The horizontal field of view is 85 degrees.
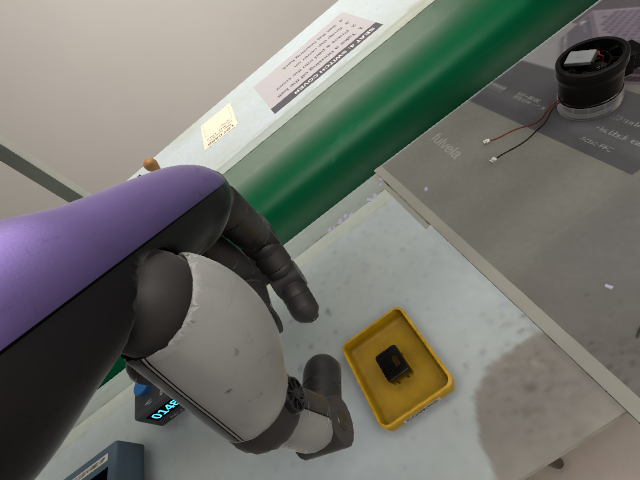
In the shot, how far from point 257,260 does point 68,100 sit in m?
1.937

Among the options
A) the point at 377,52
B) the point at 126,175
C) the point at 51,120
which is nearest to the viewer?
the point at 377,52

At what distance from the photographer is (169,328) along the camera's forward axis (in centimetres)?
11.8

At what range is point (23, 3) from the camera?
143.0cm

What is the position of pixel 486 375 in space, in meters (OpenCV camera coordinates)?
(0.142, 0.115, 0.297)

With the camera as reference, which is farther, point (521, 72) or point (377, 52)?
point (377, 52)

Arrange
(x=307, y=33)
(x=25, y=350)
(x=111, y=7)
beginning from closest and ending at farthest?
1. (x=25, y=350)
2. (x=307, y=33)
3. (x=111, y=7)

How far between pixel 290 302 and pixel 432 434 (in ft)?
0.538

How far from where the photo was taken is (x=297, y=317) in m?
0.281

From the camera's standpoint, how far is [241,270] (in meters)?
0.263

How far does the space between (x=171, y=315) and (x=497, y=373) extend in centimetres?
28.0

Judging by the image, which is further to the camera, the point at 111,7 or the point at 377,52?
the point at 111,7

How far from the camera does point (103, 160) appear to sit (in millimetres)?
1893

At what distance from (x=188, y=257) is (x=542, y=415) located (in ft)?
0.934

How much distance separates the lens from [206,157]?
83.4cm

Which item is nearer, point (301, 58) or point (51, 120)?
point (301, 58)

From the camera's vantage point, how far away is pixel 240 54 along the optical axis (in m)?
1.830

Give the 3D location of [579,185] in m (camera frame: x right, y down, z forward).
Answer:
(0.255, -0.054, 0.344)

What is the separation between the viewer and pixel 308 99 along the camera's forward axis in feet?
2.399

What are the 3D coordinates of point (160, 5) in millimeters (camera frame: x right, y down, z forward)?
(-726, -1068, 1593)

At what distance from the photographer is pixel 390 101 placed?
1.911 ft

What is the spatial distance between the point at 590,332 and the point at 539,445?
9.6 centimetres

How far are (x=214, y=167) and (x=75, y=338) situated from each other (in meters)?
0.741
